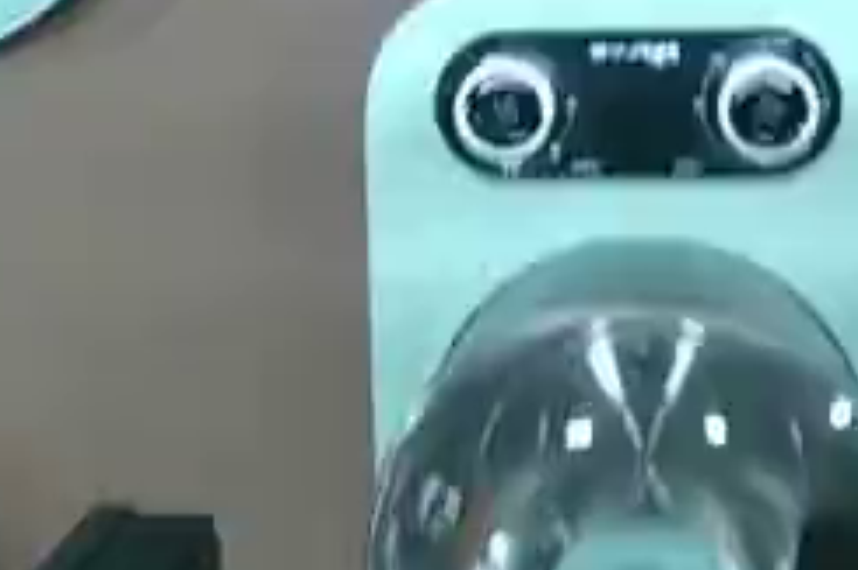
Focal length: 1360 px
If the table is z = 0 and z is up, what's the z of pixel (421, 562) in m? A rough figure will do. Around 0.15 m
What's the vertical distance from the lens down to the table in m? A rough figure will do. Around 0.51 m
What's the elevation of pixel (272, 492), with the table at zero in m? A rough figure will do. Around 0.00 m
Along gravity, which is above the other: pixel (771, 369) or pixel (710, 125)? Pixel (771, 369)
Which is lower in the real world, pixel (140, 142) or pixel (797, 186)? Pixel (140, 142)
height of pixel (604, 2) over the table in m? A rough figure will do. Around 0.06 m
